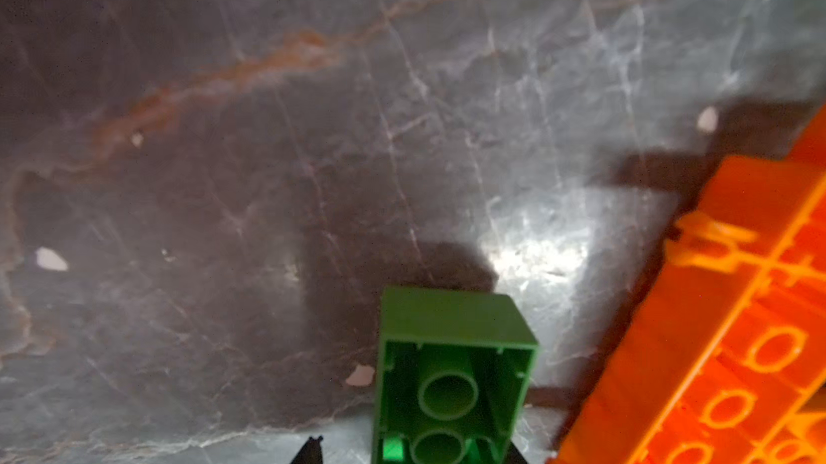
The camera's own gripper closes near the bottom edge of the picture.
gripper lateral delta to the green brick @ (443, 414)	8 millimetres right.
Image vertical correction to aim the gripper at the green brick @ (443, 414)	Up.
end effector tip to the orange beam @ (740, 361) distance	82 millimetres.
the green brick @ (443, 414) camera distance	74 millimetres.
